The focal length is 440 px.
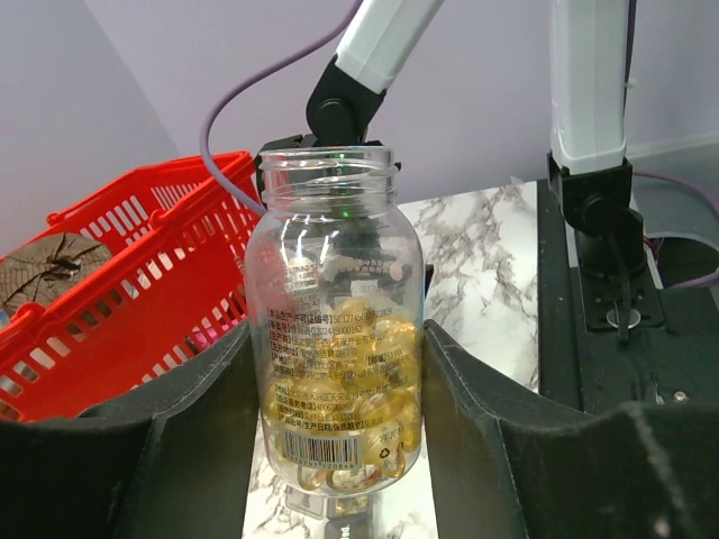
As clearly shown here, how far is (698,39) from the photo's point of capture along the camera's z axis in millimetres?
584

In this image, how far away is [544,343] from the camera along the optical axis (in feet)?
1.52

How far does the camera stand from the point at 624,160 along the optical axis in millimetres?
409

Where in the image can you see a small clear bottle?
(335, 258)

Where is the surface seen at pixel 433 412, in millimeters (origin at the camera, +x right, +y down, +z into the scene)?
(19, 38, 120)

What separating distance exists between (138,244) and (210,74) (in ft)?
1.72

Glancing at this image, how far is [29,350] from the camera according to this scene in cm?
37.2

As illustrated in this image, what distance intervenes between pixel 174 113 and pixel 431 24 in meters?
0.55

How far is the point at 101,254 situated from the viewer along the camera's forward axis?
456 mm

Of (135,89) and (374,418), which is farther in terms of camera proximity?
(135,89)

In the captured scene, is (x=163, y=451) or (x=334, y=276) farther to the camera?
(x=334, y=276)

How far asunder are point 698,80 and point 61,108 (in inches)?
39.27

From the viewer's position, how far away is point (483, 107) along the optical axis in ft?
2.35

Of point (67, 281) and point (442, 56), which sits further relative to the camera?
point (442, 56)

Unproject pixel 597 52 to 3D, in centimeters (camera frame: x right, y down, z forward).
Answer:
(19.1, -18.1, 35.4)

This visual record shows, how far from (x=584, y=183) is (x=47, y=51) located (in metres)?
0.85

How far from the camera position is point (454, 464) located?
3.63 inches

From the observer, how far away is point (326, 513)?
0.38 metres
